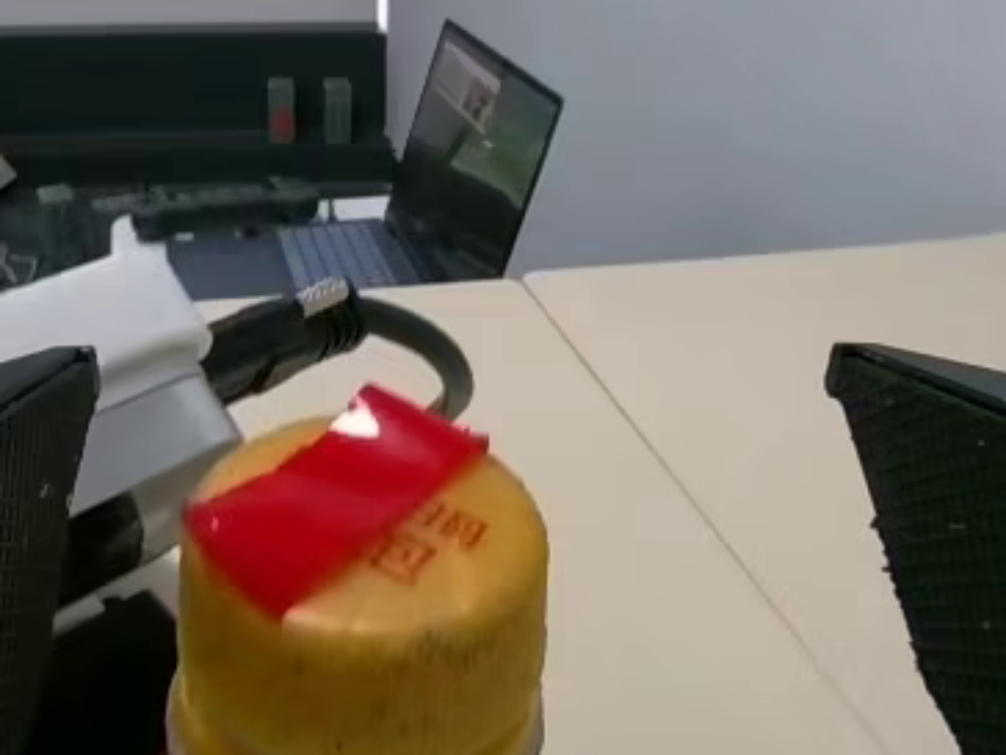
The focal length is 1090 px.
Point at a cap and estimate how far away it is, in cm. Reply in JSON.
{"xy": [357, 637], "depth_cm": 7.8}
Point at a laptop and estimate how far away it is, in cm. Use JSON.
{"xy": [471, 139], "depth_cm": 96.9}
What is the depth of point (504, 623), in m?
0.08
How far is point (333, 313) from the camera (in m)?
0.16
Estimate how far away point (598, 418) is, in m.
0.56
